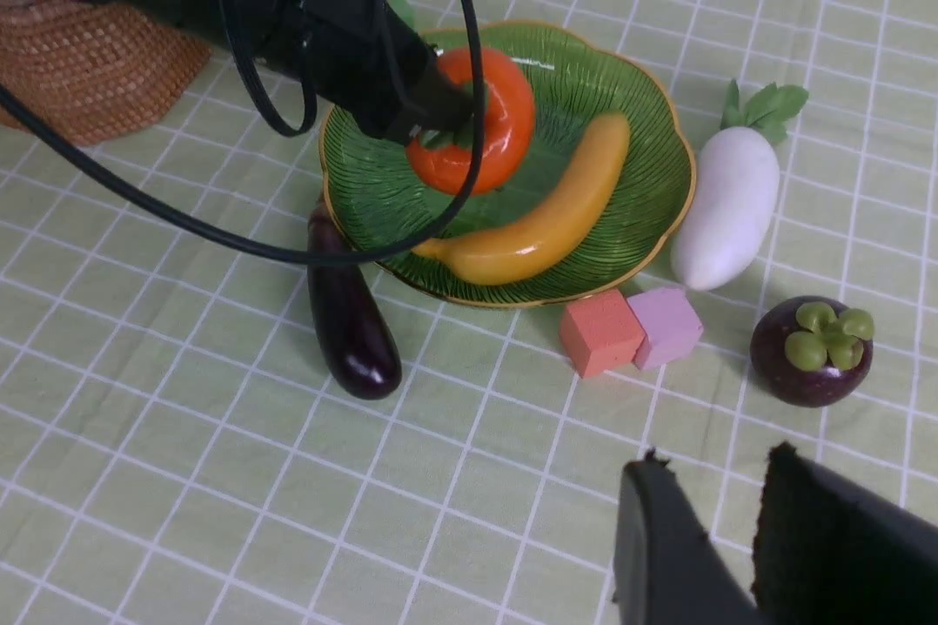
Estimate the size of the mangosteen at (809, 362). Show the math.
Actual size ≈ 6.4 cm
Opposite edges: (807, 407), (814, 296)
Size in pixels = sqrt((814 - 807)^2 + (407 - 296)^2) = 111 px
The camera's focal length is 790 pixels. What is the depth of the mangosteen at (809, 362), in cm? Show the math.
Distance = focal length * actual size / size in pixels = 790 * 6.4 / 111 = 45.5 cm
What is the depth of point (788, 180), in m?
0.563
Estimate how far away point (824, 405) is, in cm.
45.5
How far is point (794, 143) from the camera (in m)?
0.580
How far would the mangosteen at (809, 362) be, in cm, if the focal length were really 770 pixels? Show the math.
Distance = focal length * actual size / size in pixels = 770 * 6.4 / 111 = 44.4 cm
